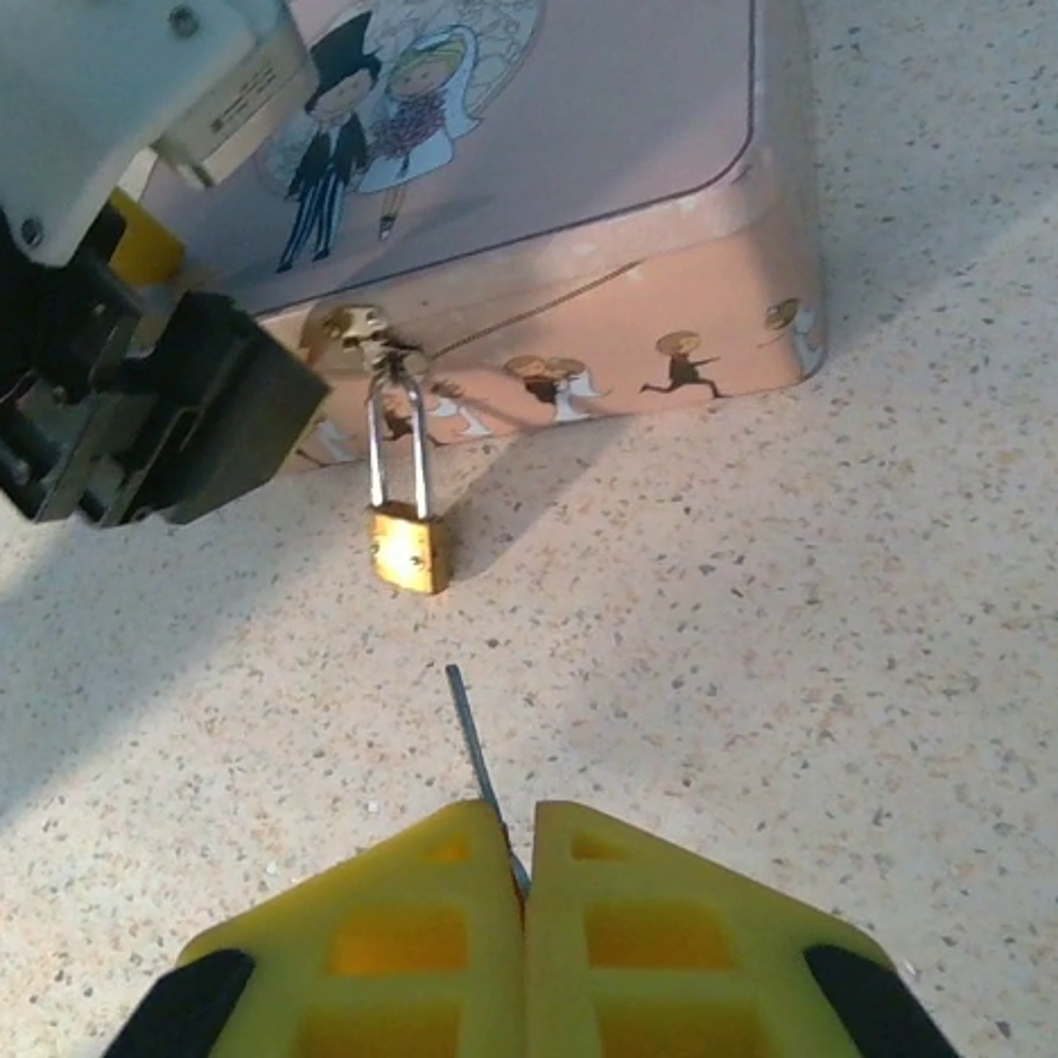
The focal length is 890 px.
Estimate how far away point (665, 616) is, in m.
0.26
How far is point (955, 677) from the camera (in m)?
0.21
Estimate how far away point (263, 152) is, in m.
0.31
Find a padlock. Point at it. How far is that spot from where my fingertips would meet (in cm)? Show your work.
Where the fingertips would meet: at (525, 853), depth ~ 9.3 cm
Padlock: at (410, 550), depth ~ 29.6 cm
Ahead = object depth - fingertip depth = 29.6 - 9.3 = 20.3 cm
Right of the fingertips ~ -3.5 cm
Down from the fingertips ~ -2.6 cm
Total distance = sqrt(ahead**2 + right**2 + down**2) = sqrt(20.3**2 + (-3.5)**2 + (-2.6)**2) = 20.8 cm
